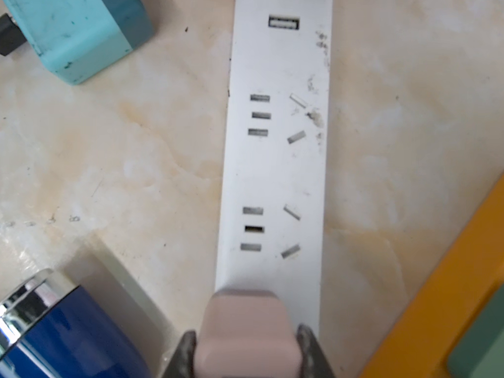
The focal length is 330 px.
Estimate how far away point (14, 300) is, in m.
0.113
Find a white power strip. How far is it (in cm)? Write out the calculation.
Location: (277, 100)
Edge pixels: (227, 113), (328, 118)
Apparent size = √((328 - 227)² + (118 - 113)²) = 101 px
Real size ≈ 4.0 cm
Depth = focal length × real size / apparent size = 330 × 4.0 / 101 = 13.1 cm
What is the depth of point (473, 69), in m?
0.165
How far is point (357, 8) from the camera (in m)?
0.163
